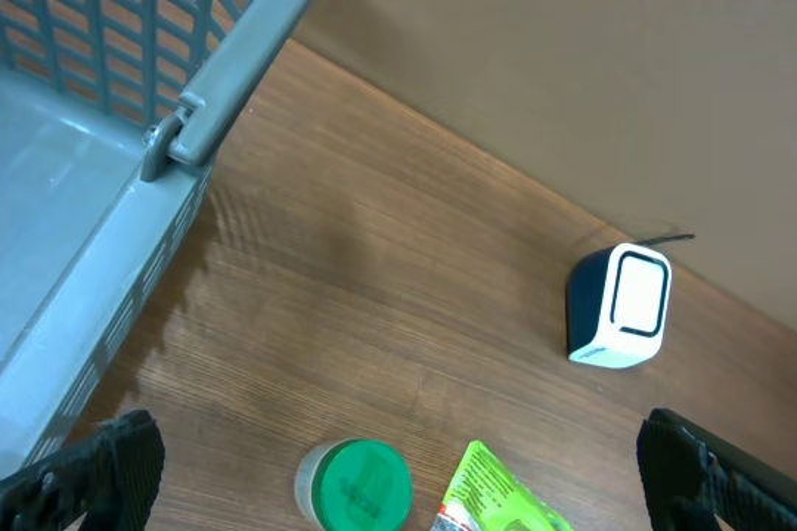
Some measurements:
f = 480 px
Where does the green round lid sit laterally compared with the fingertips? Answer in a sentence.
The sideways correction needed to align the end effector with the green round lid is 2.5 centimetres left.
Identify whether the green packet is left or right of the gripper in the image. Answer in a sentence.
From the hand's current position, the green packet is to the right.
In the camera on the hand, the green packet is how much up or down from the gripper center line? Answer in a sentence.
Relative to where the jaws point in the wrist view, the green packet is 29.5 centimetres down.
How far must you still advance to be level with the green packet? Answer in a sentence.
Measured along the approach axis, the fingertips are short of the green packet by 21.1 centimetres.
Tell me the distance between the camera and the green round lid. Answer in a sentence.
Looking through the camera, the green round lid is about 31.9 centimetres away.
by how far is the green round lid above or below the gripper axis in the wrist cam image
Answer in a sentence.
For the arm to point straight at the green round lid, its up/down shift in the gripper's own frame is 20.3 centimetres down.
